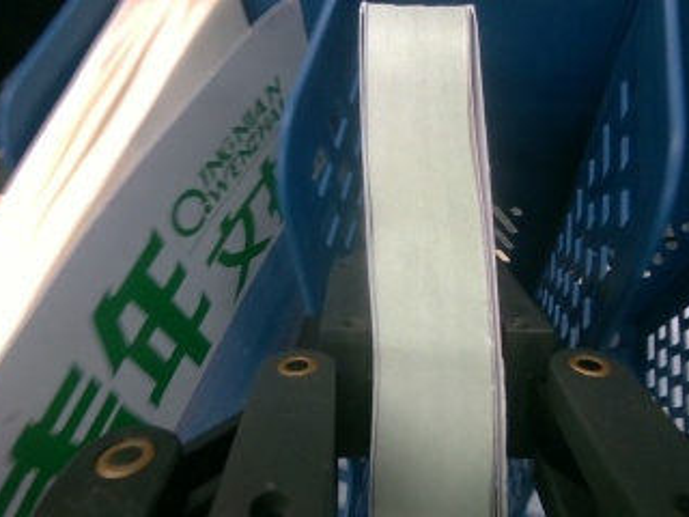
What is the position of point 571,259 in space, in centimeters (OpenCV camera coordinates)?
(8.8, 0.0, 17.6)

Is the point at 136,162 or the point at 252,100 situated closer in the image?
the point at 136,162

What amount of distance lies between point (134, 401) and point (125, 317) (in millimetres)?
29

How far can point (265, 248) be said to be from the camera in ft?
0.623

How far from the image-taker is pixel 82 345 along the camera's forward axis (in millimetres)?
125

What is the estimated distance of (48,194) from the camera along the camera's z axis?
0.126 m

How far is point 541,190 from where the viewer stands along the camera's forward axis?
218 mm

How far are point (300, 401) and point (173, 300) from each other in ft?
0.329

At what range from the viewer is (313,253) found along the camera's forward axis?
11.9cm

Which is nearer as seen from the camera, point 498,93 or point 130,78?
point 130,78

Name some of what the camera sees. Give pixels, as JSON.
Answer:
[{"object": "pale upright book", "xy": [427, 246]}, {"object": "blue file rack", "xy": [672, 227]}]

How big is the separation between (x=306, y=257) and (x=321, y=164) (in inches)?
1.16

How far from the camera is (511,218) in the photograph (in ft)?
0.810

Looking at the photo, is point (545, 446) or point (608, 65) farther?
point (608, 65)

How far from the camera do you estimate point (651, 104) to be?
103mm

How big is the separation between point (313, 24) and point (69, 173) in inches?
3.65

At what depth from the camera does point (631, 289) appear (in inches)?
4.01

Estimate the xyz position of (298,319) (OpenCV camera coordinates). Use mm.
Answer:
(-23, 30, 234)
